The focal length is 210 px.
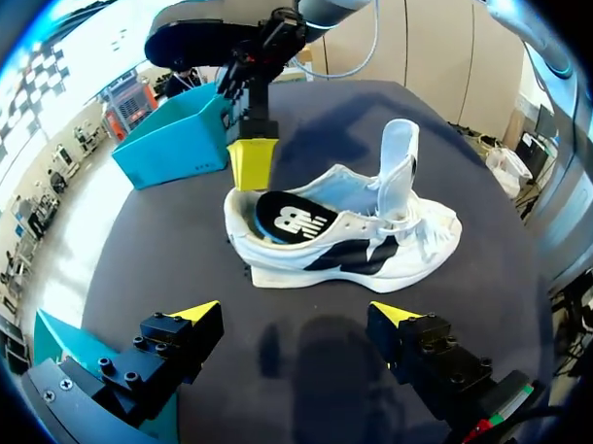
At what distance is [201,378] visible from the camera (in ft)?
0.588

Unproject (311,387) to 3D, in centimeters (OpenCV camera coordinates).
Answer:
(1.6, 17.8, 16.8)

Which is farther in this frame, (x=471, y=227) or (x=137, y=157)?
(x=137, y=157)

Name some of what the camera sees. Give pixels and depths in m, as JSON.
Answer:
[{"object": "insole", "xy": [283, 218], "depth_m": 0.200}]

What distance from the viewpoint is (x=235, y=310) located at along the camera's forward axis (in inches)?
9.23

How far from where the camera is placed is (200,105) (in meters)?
0.604

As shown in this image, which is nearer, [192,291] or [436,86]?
[192,291]

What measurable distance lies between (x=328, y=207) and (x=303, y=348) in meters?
0.162

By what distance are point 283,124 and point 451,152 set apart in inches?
17.34

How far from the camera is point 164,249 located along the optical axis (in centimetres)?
30.8

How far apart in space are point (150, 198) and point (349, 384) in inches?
21.09

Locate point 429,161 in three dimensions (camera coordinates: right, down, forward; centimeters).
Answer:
(28.0, -12.9, 35.6)

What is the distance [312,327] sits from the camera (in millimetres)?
211

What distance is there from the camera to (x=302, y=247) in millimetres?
179

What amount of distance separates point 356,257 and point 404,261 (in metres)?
0.058

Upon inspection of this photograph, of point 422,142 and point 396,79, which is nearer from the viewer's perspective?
point 422,142

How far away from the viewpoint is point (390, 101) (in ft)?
1.862

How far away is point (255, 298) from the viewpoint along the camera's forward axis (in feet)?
0.792
